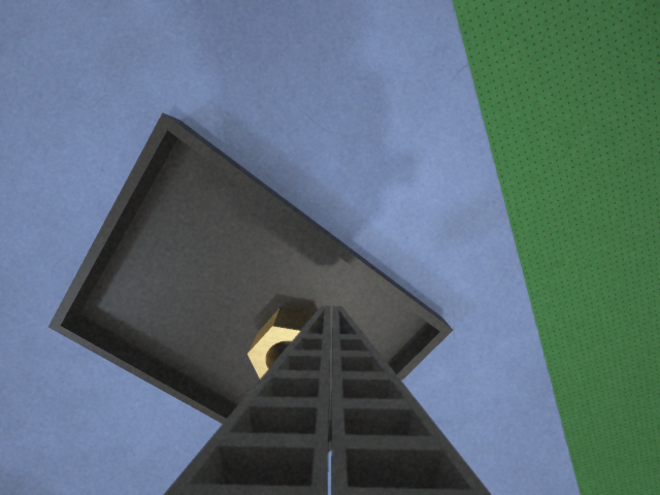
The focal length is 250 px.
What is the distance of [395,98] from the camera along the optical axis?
0.399ft

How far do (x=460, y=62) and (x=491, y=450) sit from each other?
0.250 m

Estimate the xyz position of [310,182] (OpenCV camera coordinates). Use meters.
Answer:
(-0.010, -0.035, 0.132)

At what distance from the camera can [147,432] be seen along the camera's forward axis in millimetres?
176

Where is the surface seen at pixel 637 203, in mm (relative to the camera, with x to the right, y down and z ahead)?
(1309, -186, 1049)

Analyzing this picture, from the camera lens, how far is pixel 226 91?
121 mm

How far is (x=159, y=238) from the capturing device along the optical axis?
137 millimetres

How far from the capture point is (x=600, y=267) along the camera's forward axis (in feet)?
3.684

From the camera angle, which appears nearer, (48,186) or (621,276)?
(48,186)

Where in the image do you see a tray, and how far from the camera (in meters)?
[221,277], 0.143 meters

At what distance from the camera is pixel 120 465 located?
0.605 ft

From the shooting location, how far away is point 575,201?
1.047 m

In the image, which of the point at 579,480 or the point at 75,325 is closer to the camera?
the point at 75,325

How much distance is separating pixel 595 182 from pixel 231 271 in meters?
1.488

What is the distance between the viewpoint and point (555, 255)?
1.108 m

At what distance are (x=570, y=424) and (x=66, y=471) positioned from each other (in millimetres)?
2080

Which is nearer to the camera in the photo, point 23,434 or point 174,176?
point 174,176

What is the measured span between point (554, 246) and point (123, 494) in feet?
4.871
